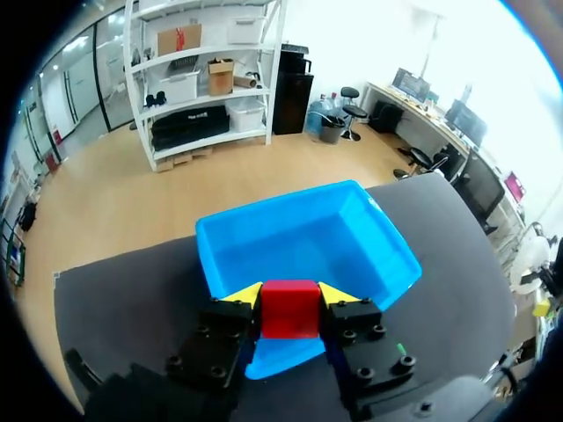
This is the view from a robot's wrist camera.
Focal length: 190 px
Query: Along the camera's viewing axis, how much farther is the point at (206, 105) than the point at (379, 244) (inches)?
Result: 45.5 inches
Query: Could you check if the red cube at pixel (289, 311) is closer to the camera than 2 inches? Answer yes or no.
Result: No
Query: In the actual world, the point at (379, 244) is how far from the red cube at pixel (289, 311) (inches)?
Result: 7.3 inches
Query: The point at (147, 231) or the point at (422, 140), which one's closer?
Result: The point at (147, 231)
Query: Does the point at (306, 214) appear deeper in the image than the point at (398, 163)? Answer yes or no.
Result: No
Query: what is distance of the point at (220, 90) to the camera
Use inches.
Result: 40.6 inches
